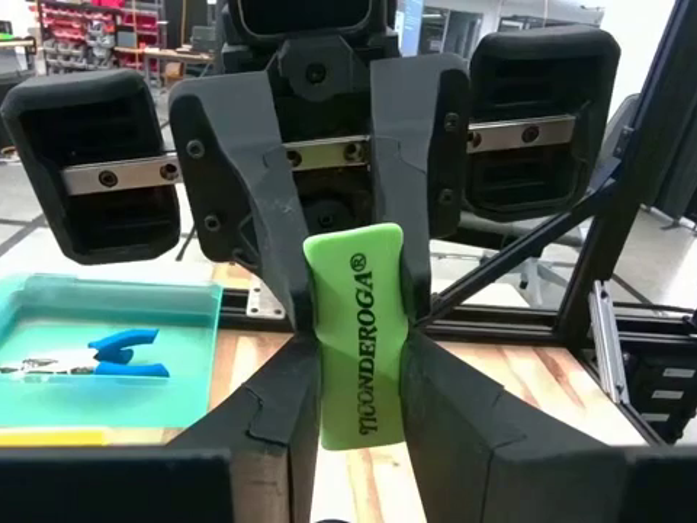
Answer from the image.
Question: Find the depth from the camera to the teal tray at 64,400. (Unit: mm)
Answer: Estimated at 442mm.

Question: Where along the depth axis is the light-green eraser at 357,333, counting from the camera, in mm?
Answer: About 102mm from the camera.

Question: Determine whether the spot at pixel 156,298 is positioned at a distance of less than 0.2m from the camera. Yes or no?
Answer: No.

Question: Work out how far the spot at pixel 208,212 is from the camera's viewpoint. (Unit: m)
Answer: That's 0.147m.

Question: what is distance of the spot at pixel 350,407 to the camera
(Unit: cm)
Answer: Estimated at 10.5cm.

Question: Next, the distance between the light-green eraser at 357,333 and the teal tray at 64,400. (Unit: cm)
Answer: Close to 45.9cm.

